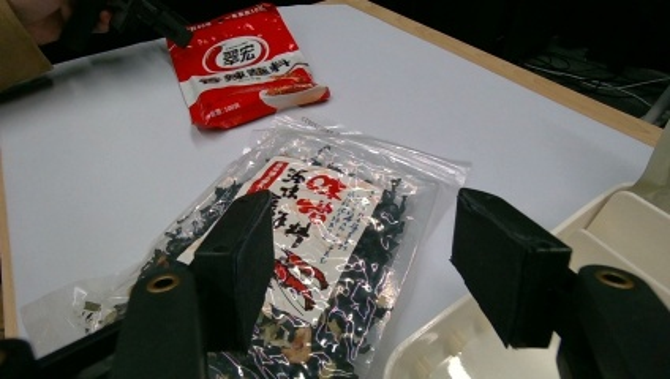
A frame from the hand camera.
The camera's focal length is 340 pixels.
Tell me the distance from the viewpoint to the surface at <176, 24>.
The depth is 408 millimetres.
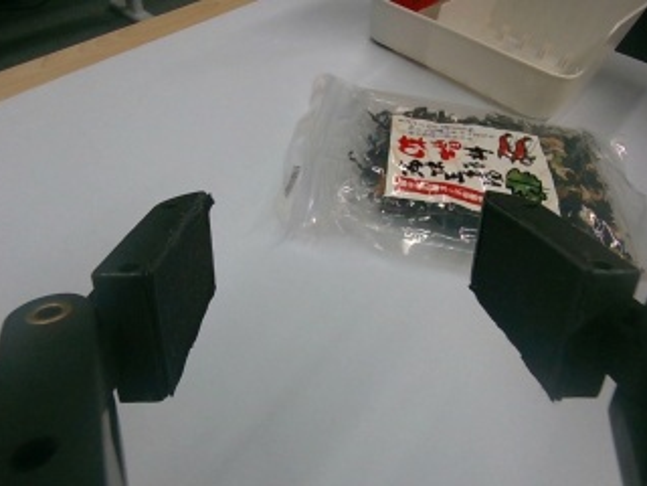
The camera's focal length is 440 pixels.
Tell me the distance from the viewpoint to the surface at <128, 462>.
The depth is 202 millimetres.
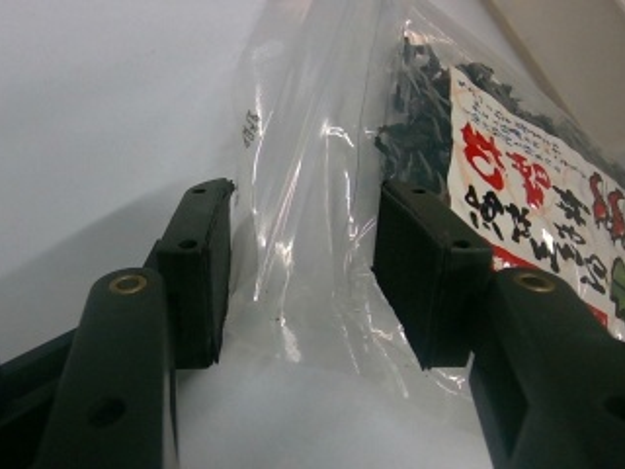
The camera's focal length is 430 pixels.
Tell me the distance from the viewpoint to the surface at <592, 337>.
The depth is 66 millimetres.
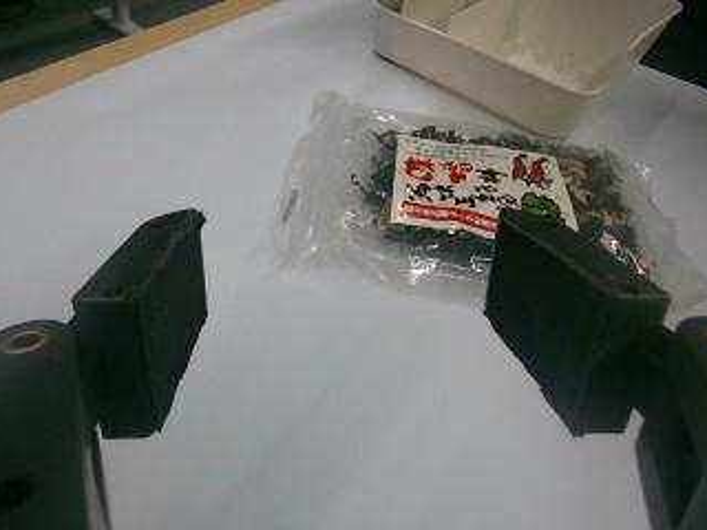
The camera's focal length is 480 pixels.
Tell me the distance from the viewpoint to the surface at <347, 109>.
The depth is 405 millimetres.
